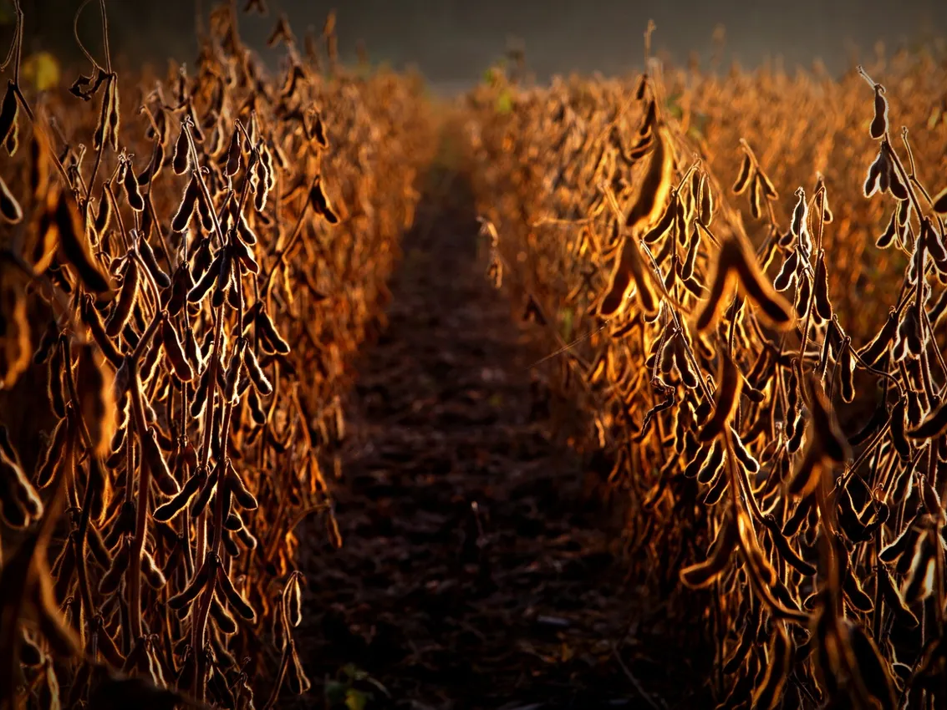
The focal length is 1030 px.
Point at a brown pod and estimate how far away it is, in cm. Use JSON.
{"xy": [653, 185], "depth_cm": 49.3}
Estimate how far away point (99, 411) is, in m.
0.44
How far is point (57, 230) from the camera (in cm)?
46.4
